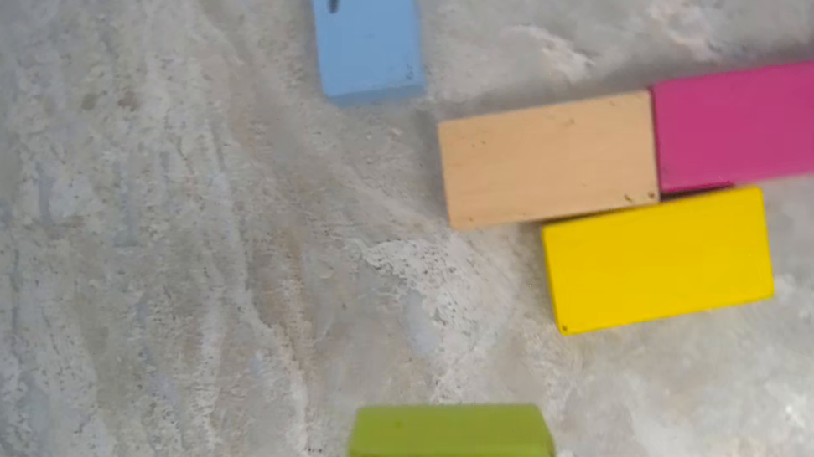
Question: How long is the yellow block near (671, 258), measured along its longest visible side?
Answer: 5.9 cm.

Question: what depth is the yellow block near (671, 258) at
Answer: 15.5 cm.

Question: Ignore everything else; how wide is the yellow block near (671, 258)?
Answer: 2.9 cm.

